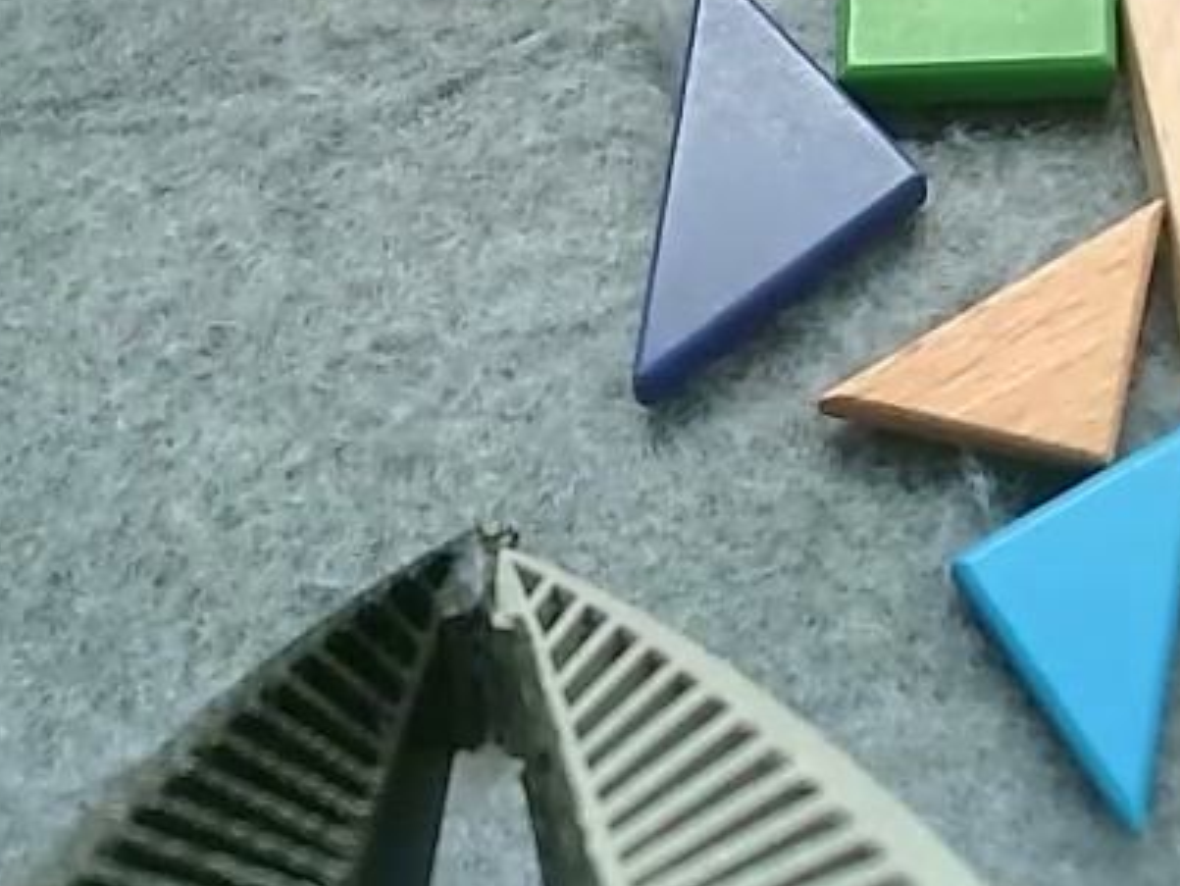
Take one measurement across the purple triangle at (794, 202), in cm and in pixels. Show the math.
Physical size ≈ 3.1 cm
Endpoints: (667, 180), (901, 221)
Apparent size = sqrt((901 - 667)^2 + (221 - 180)^2) = 238 px
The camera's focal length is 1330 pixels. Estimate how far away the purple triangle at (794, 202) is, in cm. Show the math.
Depth = focal length * physical size / apparent size = 1330 * 3.1 / 238 = 17.3 cm
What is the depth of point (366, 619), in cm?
11.8
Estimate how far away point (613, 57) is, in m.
0.196
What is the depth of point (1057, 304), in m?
0.158
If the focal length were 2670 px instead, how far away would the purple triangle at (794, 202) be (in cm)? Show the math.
Depth = focal length * physical size / apparent size = 2670 * 3.1 / 238 = 34.8 cm
